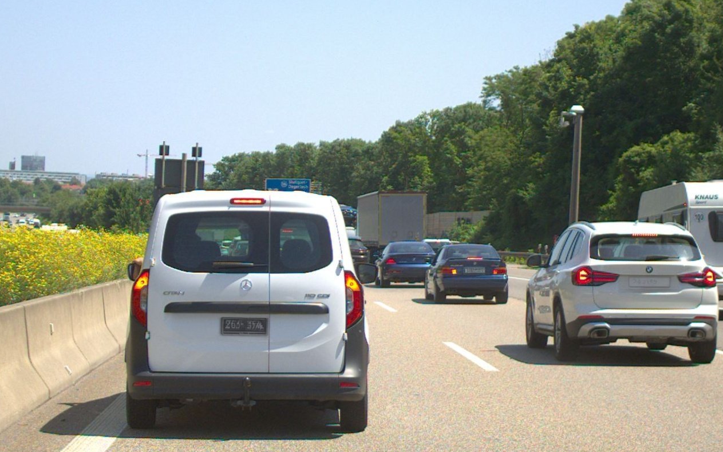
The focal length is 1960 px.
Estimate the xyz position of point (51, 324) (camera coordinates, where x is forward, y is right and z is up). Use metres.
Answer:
(17.54, -2.78, -0.88)

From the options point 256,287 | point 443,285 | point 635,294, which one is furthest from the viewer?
point 443,285

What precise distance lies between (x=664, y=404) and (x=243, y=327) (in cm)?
541

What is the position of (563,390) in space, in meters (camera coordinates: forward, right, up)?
(19.08, 1.96, -1.59)

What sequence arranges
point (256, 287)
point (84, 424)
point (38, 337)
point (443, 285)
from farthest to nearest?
point (443, 285)
point (38, 337)
point (84, 424)
point (256, 287)

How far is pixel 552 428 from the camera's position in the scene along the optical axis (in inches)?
603

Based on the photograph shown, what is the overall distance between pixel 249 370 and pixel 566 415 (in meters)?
3.83

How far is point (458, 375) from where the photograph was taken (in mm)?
20893

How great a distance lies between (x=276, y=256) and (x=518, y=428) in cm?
282

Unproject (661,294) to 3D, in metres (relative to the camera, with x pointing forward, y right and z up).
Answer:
(22.26, 3.39, -0.77)

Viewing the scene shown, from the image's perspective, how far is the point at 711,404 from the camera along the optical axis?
58.1ft

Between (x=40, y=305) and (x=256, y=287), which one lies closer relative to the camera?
(x=256, y=287)

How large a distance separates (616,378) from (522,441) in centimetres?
671

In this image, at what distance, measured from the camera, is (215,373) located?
44.6ft

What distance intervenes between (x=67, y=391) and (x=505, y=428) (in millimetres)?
4201

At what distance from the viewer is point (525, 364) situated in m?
23.0

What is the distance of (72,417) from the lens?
15.6 metres

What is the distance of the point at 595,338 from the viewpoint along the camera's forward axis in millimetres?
22645

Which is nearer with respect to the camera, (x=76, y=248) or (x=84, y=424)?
(x=84, y=424)

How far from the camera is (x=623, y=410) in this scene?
17.0 meters

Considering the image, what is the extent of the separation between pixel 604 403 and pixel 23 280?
5.91 meters

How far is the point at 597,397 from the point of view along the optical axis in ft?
60.3

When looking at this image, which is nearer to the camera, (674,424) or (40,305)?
(674,424)
